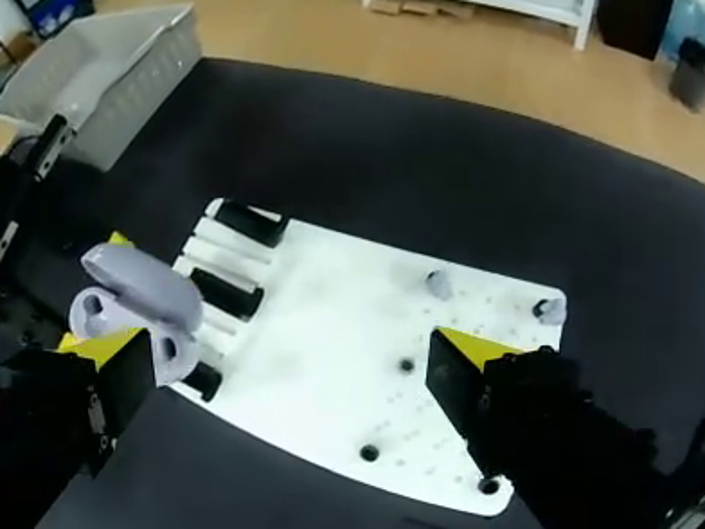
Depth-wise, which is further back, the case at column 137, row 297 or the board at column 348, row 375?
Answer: The board
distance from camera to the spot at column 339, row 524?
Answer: Around 210 mm
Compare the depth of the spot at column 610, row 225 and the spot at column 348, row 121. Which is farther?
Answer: The spot at column 348, row 121
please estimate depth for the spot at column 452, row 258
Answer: Around 277 mm
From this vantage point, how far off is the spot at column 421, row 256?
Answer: Around 274 mm
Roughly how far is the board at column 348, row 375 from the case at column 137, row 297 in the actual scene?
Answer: Around 159 mm
